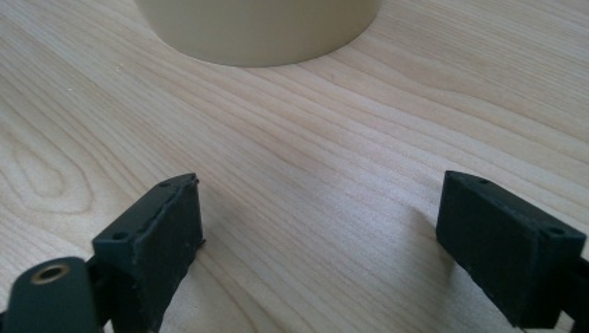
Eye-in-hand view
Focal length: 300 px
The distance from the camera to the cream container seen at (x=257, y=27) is 12.1 centimetres.
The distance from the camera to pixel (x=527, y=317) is 6.3 centimetres.
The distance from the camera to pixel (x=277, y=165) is 11.4 centimetres.
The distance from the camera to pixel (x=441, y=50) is 14.4 centimetres.
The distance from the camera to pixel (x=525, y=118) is 12.4 centimetres.
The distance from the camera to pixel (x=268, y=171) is 11.3 centimetres.
